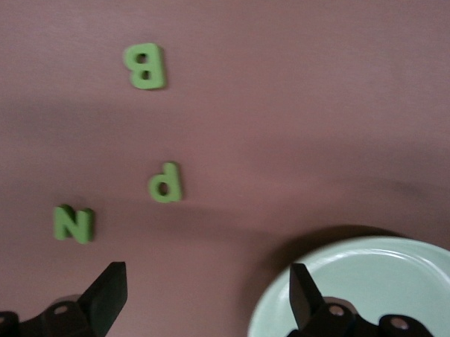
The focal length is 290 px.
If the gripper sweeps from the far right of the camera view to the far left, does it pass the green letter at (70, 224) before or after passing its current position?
After.

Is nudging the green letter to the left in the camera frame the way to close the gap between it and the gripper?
No.

